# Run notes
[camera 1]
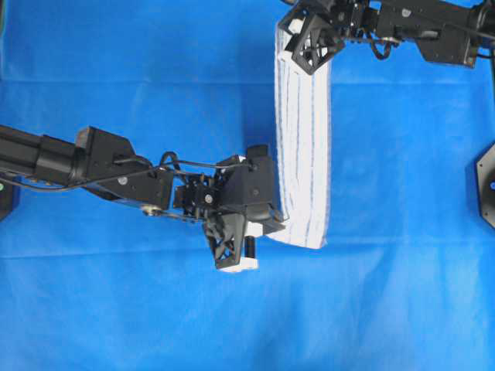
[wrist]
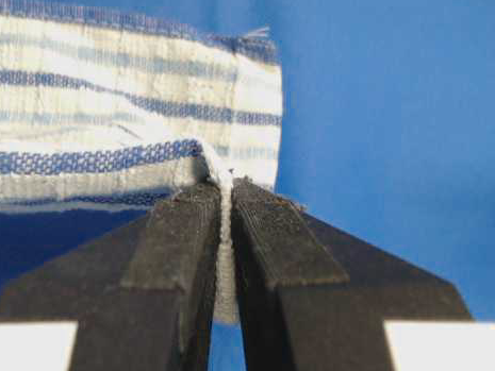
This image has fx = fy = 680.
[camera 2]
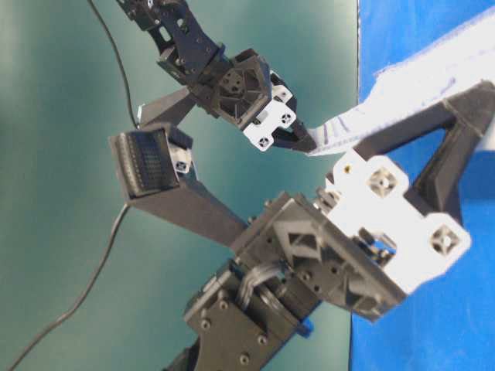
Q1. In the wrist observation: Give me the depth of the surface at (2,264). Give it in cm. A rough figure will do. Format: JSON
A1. {"answer_cm": 22}

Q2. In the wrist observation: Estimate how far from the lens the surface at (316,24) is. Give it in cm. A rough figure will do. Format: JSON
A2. {"answer_cm": 25}

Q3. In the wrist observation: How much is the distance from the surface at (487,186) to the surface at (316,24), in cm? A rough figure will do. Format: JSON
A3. {"answer_cm": 9}

